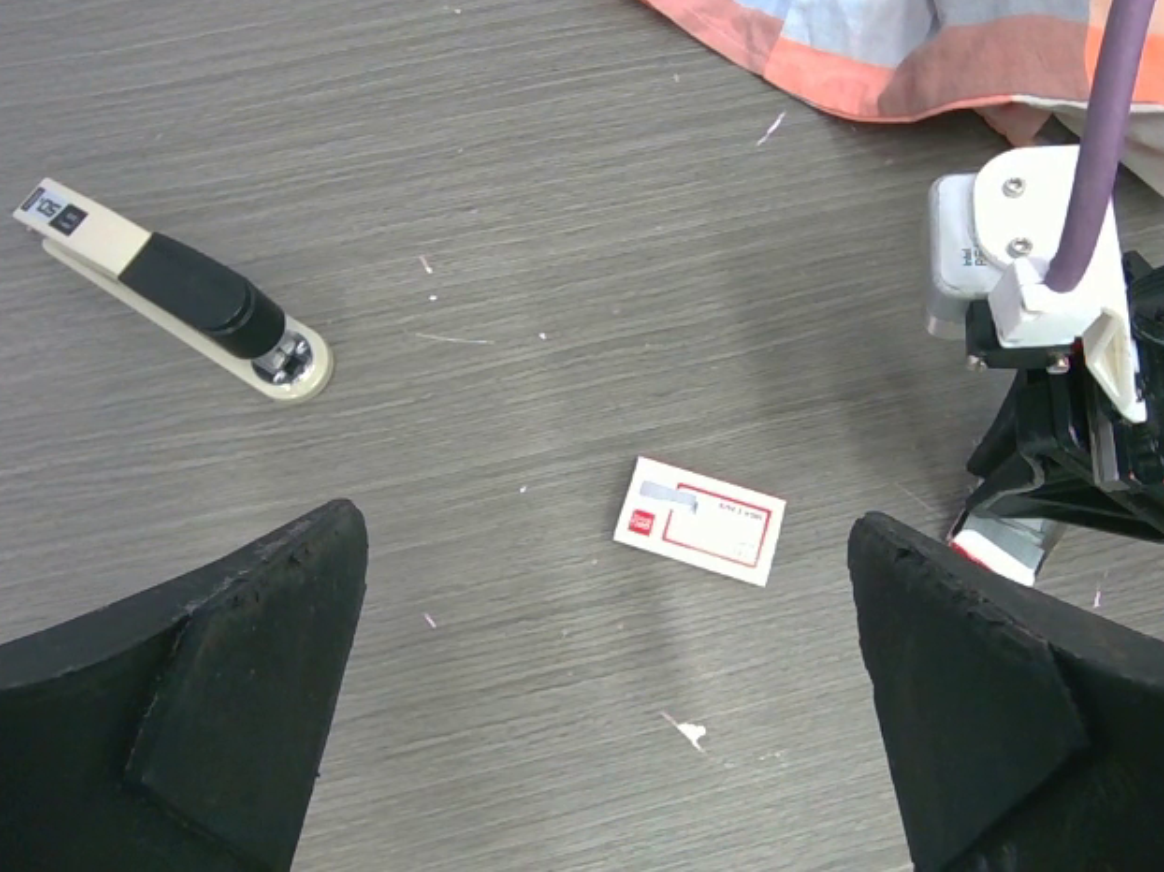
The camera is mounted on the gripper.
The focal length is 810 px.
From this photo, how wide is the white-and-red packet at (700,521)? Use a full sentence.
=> The width across the white-and-red packet at (700,521) works out to 0.037 m.
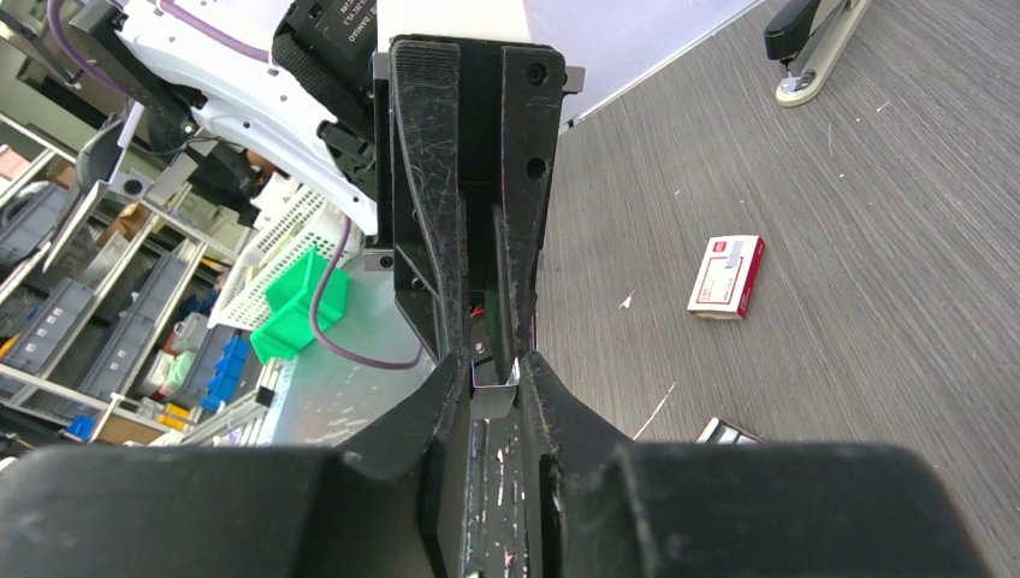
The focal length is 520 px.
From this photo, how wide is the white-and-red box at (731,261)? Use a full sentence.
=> The width across the white-and-red box at (731,261) works out to 0.040 m.
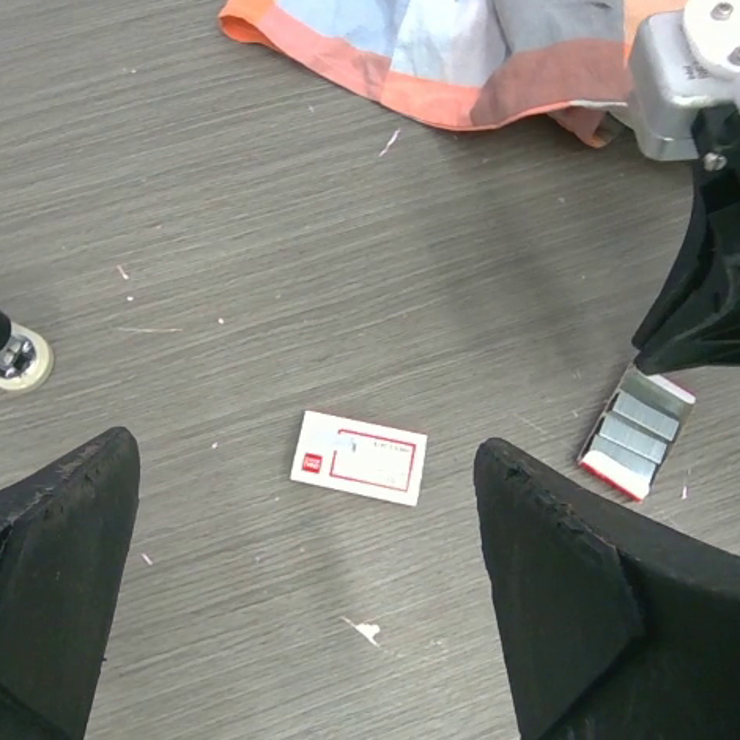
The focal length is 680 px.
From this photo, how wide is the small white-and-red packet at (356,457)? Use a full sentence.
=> The width across the small white-and-red packet at (356,457) works out to 0.038 m.
